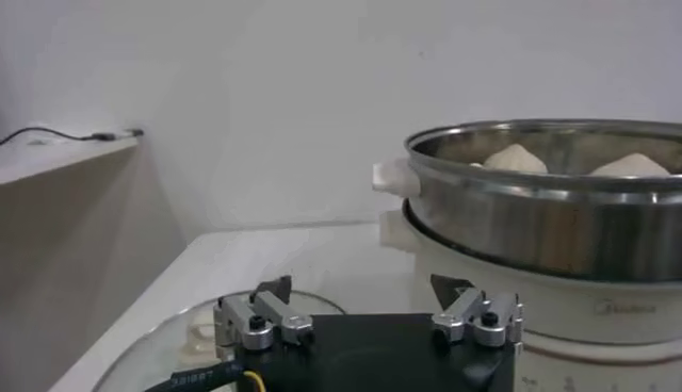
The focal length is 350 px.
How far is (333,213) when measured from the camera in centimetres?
74.1

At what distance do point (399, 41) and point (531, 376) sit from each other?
1.844 feet

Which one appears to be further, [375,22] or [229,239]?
[229,239]

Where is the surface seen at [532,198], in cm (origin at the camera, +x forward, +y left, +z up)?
(23.8, -13.0, 0.2)

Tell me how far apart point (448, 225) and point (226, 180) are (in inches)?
21.53

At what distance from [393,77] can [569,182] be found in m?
0.48

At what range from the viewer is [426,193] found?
318 millimetres

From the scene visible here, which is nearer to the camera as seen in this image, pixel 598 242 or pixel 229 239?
pixel 598 242

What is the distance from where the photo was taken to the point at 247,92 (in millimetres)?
674

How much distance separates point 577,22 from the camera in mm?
600

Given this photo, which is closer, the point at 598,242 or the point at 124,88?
the point at 598,242

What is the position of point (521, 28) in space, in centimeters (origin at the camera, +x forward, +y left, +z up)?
(61.7, -32.0, 30.7)

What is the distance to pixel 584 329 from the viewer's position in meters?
0.25

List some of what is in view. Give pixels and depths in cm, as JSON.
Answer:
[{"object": "steamer", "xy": [533, 213], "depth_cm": 24.0}]

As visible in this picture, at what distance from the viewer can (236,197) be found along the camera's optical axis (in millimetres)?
740

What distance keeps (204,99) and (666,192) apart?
688mm

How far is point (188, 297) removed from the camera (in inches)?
20.63

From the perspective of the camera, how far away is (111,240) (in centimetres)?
78.2
